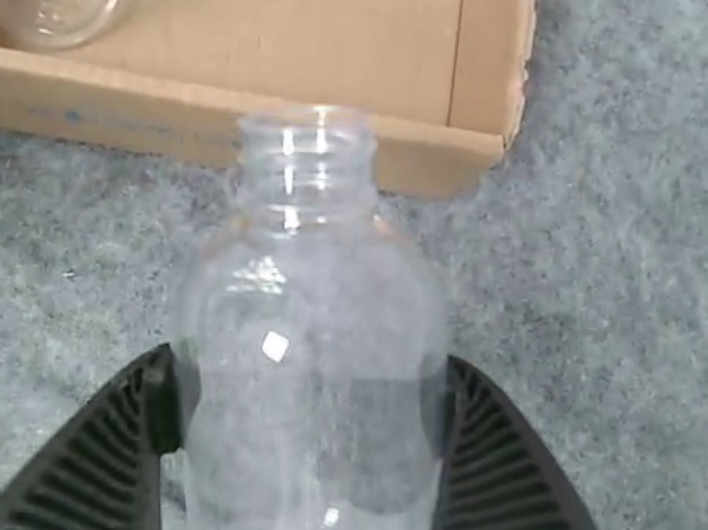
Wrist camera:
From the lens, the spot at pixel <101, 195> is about 20.9 centimeters away.
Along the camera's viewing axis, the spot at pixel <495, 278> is 22.6 centimeters out.
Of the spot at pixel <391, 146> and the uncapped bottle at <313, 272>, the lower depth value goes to the uncapped bottle at <313, 272>.
